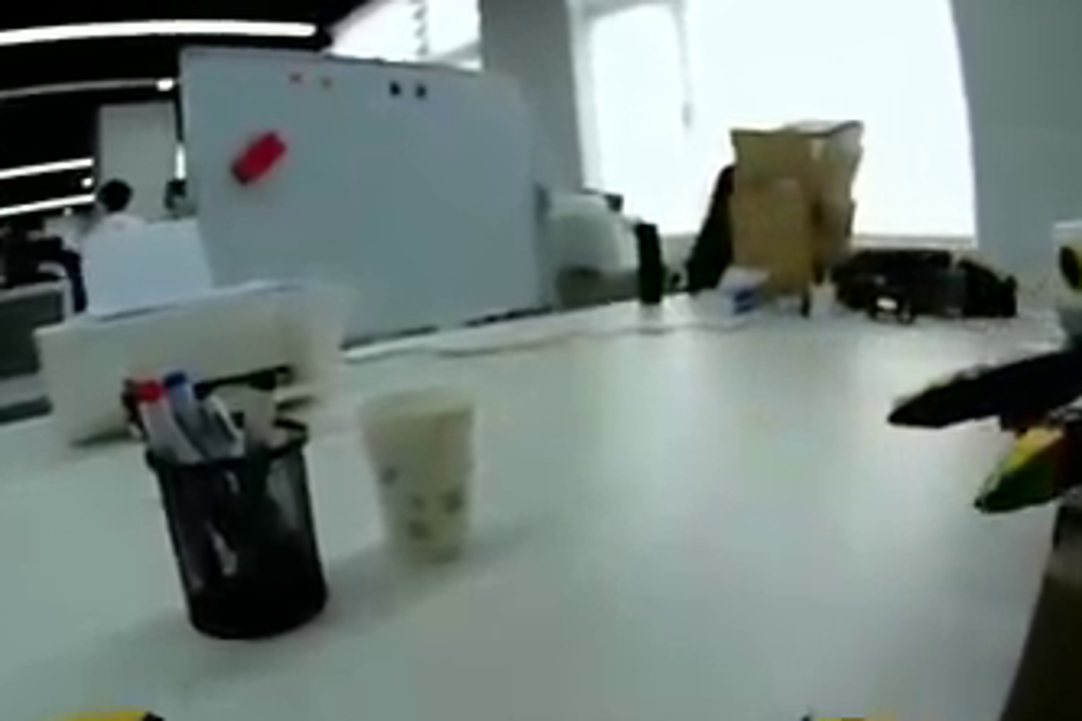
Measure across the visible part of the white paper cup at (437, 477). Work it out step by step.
Physical span ≈ 5.8 cm
Edge pixels: (375, 477), (472, 477)
Apparent span = 472 - 375 = 97 px
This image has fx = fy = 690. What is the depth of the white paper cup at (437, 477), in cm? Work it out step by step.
Distance from the camera = focal length · physical span / apparent span = 690 · 5.8 / 97 = 41.3 cm
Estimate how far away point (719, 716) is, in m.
0.241
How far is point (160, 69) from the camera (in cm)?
457.7
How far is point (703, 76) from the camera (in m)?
2.433
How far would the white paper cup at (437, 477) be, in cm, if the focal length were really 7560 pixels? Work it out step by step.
Distance from the camera = focal length · physical span / apparent span = 7560 · 5.8 / 97 = 452.0 cm
